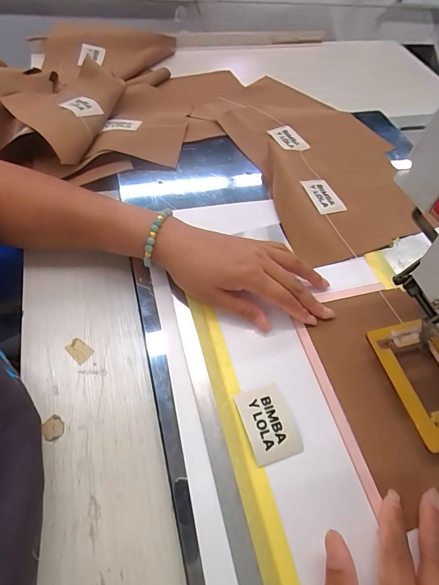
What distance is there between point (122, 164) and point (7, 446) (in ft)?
1.11

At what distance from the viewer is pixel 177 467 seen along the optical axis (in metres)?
0.25

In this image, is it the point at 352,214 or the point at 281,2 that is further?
the point at 281,2

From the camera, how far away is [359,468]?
0.26m

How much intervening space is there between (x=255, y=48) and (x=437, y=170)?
0.64 metres

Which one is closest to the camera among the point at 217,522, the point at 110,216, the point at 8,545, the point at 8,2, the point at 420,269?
the point at 8,545

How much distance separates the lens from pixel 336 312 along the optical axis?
33.3 cm

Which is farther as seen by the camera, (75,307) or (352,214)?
(352,214)

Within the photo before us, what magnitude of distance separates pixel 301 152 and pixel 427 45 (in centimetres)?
110.8

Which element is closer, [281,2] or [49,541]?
[49,541]

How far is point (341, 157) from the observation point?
488mm

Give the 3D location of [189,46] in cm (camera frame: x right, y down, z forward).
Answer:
(-6.2, -50.6, 66.5)

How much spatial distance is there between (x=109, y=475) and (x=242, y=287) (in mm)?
192

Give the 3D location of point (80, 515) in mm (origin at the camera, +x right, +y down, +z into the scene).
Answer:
(-105, 169, 245)

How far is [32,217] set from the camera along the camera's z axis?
0.32m

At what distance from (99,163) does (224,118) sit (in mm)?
216

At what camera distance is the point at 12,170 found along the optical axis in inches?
13.05

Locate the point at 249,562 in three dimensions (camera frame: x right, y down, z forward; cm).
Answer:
(2.0, 18.3, 22.0)

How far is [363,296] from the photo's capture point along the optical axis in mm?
346

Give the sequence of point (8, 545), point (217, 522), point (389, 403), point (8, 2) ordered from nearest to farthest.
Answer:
point (8, 545)
point (217, 522)
point (389, 403)
point (8, 2)

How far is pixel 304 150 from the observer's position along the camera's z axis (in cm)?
47.5

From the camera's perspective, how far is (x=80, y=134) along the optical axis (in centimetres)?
45.0

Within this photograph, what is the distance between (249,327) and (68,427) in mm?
181
